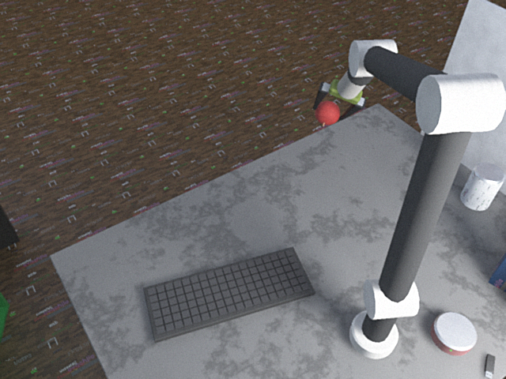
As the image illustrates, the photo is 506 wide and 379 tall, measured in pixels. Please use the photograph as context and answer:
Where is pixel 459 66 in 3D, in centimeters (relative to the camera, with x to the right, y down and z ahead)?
(70.3, -41.8, 160.7)

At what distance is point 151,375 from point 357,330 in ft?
1.379

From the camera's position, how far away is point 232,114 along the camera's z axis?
114.57 inches

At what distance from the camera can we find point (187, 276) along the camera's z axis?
106.2 centimetres

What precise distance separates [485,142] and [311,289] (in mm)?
986

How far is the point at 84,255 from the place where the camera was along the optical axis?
1.112m

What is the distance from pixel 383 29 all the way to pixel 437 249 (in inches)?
114.96

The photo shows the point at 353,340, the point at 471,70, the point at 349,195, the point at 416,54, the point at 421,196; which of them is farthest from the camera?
the point at 416,54

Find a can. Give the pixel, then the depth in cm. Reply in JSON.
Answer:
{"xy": [453, 333], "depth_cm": 95.9}

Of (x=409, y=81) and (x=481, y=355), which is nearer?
(x=409, y=81)

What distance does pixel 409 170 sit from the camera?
52.11 inches

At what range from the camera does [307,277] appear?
3.502 ft

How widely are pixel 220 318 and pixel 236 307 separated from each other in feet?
0.133

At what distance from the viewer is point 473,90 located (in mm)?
553

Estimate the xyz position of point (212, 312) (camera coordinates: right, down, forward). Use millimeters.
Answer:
(-86, 260, 1001)

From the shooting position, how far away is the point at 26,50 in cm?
335.5

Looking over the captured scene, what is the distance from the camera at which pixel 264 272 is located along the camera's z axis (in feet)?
3.508

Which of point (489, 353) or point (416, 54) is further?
point (416, 54)

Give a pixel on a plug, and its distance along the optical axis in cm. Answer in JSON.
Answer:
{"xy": [489, 365], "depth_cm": 94.1}
